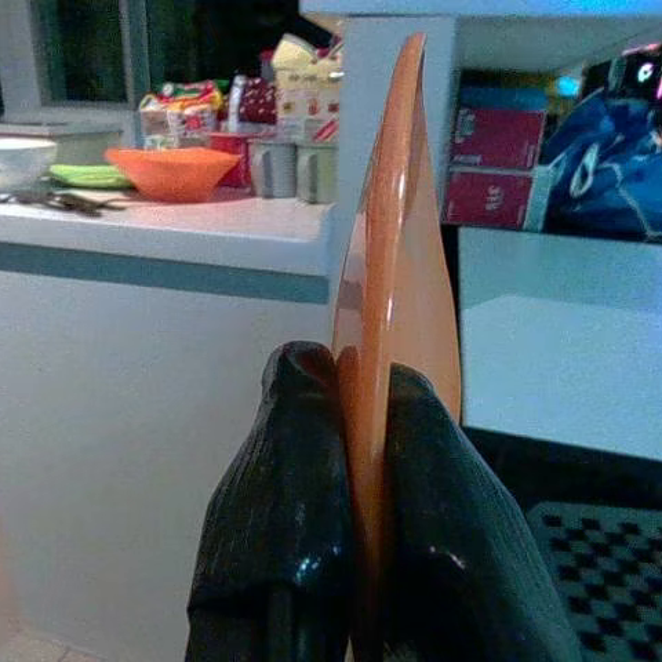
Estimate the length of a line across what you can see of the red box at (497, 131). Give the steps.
True size ≈ 10.0 cm
Edges: (496, 167), (499, 107)
Apparent size = √((499 − 496)² + (167 − 107)²) = 60 px
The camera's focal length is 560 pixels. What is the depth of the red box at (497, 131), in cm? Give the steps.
Depth = focal length × true size ÷ apparent size = 560 × 10.0 ÷ 60 = 93.3 cm
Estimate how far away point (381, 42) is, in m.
0.466
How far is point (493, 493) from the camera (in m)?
0.063
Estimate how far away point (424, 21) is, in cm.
45.0
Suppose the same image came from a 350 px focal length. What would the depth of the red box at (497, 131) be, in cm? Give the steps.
Depth = focal length × true size ÷ apparent size = 350 × 10.0 ÷ 60 = 58.3 cm
